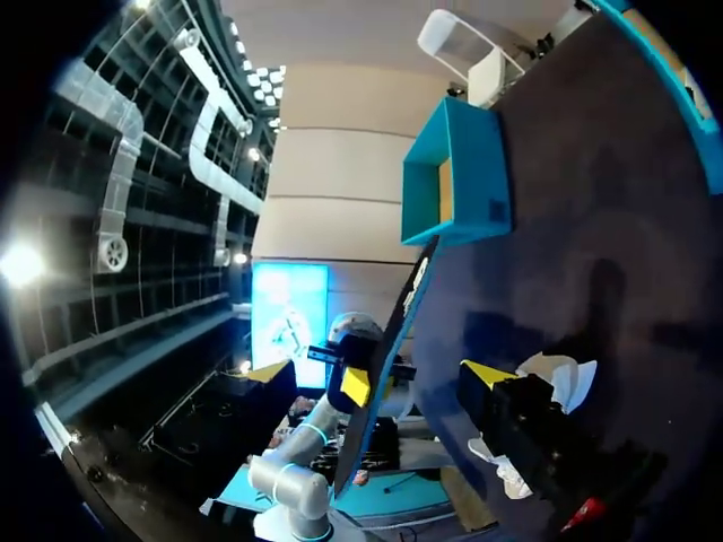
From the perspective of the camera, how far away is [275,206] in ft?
6.732

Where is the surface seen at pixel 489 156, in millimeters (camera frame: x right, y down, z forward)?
(231, -251, 406)

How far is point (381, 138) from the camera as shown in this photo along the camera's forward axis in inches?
86.95

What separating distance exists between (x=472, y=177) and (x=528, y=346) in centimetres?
33.1

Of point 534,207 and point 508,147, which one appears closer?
point 534,207

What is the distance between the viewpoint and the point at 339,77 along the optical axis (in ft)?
5.603

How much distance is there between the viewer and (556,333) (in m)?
0.295

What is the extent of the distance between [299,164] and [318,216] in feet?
2.021

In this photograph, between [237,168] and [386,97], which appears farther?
[237,168]

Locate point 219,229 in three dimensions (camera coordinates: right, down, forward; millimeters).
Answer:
(-3528, -1074, 4393)

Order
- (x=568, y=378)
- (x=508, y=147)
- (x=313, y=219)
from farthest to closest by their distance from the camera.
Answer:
(x=313, y=219) > (x=508, y=147) > (x=568, y=378)

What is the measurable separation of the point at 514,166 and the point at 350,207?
1.921 meters

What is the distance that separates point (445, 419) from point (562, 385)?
544 mm

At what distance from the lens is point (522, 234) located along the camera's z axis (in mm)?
391

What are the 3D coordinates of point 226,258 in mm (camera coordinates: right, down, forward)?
(-3585, -471, 4815)

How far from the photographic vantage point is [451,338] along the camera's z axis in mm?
678

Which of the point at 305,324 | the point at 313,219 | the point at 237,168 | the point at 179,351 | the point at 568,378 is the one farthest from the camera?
the point at 237,168

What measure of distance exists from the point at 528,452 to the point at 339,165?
245.8 centimetres

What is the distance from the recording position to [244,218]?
17.357 ft

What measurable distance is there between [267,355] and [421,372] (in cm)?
142.8

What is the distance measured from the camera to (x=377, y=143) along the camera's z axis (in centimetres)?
220.9

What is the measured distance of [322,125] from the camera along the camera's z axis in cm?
209.5

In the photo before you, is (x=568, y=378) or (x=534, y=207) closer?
(x=568, y=378)
